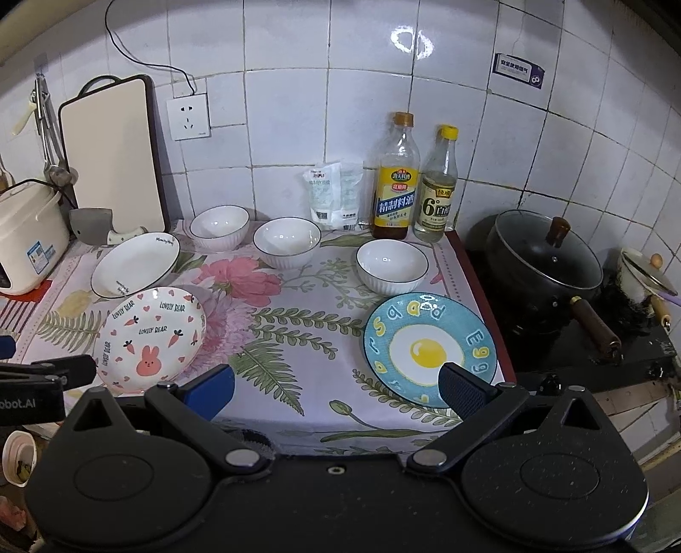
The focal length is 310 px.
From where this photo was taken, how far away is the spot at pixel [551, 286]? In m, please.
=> 0.436m
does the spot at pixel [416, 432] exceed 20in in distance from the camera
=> no
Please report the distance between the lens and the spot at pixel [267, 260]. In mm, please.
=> 529mm
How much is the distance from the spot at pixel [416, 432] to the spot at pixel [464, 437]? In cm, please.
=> 36.1cm
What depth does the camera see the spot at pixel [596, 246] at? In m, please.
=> 0.700m
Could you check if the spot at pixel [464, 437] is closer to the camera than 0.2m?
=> yes
